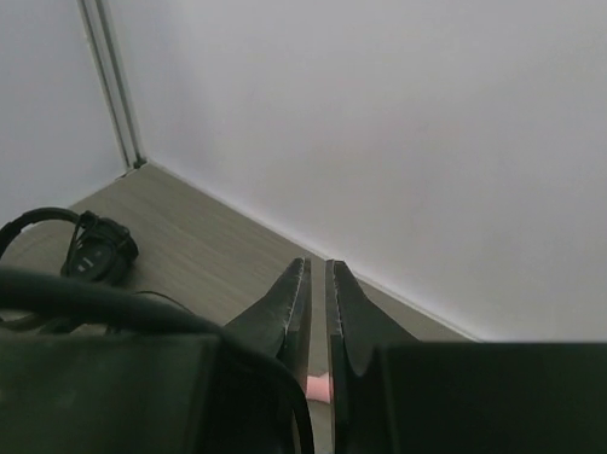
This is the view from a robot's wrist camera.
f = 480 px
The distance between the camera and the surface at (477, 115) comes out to 41 cm.
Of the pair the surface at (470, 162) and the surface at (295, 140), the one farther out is the surface at (295, 140).
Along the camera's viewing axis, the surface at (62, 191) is 76 cm out.
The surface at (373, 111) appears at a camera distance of 48 cm.
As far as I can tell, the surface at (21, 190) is 71 cm from the camera.
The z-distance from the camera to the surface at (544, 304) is 48 cm.
